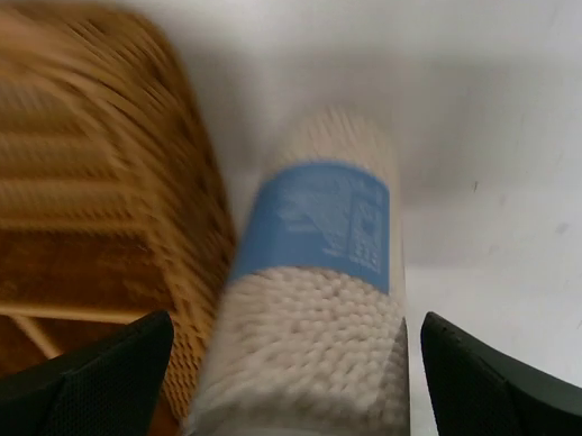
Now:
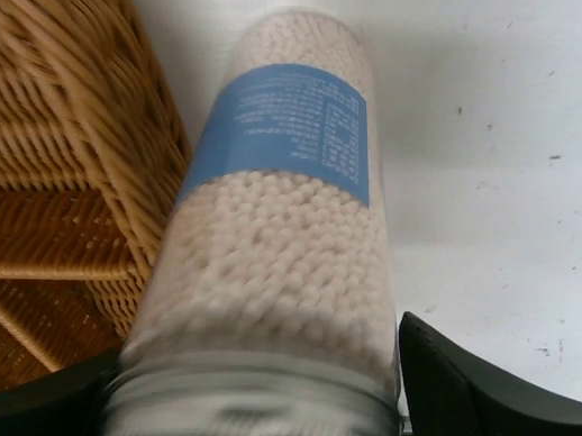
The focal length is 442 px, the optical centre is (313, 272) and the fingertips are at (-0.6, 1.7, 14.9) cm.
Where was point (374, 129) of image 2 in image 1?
[398, 205]
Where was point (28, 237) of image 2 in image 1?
[77, 279]
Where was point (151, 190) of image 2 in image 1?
[200, 253]
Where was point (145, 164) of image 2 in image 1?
[195, 230]
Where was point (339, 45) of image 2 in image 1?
[367, 137]
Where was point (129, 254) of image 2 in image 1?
[172, 303]
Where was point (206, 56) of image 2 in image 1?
[250, 130]
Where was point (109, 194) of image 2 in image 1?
[163, 256]
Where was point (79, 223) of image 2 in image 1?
[123, 267]
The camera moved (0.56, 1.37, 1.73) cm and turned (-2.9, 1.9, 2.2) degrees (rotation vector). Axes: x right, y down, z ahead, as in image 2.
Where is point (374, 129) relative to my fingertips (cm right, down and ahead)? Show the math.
Match in image 1: (398, 205)
Lens distortion: small
With the camera's turn undone = (398, 205) rotated by (2.9, -1.9, -2.2) degrees = (381, 179)
Parallax in y = 179 - 129 = 50 px
Pixels from centre = 179 - 272 = -93 px
Depth = (focal length · move down - pixels from centre · move ahead) / parallax = (442 · 1.37 - (-93) · 1.73) / 50 = (605.54 - (-160.89)) / 50 = 766.43 / 50 = 15.3 cm
Right of the camera = (x - centre x) · depth / focal length = (374 - 313) · 15.3 / 442 = 2.1 cm
Down from the camera = (y - centre y) · depth / focal length = (129 - 272) · 15.3 / 442 = -5.0 cm
From the fingertips = (right, down, depth) - fingertips = (2.1, -5.0, 15.3) - (-0.6, 1.7, 14.9) = (2.7, -6.7, 0.4) cm
Would the fingertips close on that exact spot? no
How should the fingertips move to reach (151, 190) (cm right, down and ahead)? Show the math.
Match in image 1: (200, 253)
Lens distortion: small
With the camera's turn undone = (200, 253) rotated by (2.9, -1.9, -2.2) degrees = (183, 235)
Parallax in y = 235 - 190 = 45 px
Pixels from centre = 235 - 272 = -37 px
Depth = (focal length · move down - pixels from centre · move ahead) / parallax = (442 · 1.37 - (-37) · 1.73) / 45 = (605.54 - (-64.01)) / 45 = 669.55 / 45 = 14.9 cm
Right of the camera = (x - centre x) · depth / focal length = (151 - 313) · 14.9 / 442 = -5.5 cm
Down from the camera = (y - centre y) · depth / focal length = (190 - 272) · 14.9 / 442 = -2.8 cm
From the fingertips = (right, down, depth) - fingertips = (-5.5, -2.8, 14.9) - (-0.6, 1.7, 14.9) = (-4.9, -4.5, 0.0) cm
Would the fingertips close on that exact spot? no
